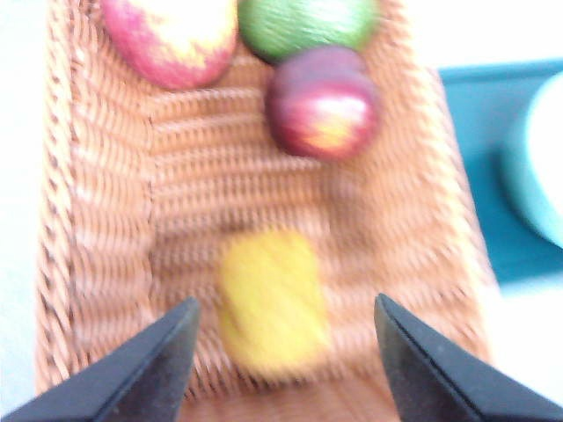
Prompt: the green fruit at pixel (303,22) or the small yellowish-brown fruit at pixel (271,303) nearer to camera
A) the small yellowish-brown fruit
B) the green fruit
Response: A

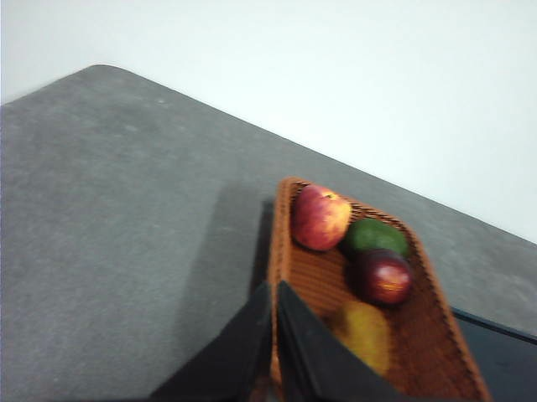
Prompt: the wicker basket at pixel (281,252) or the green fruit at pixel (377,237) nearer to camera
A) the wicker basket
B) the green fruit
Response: A

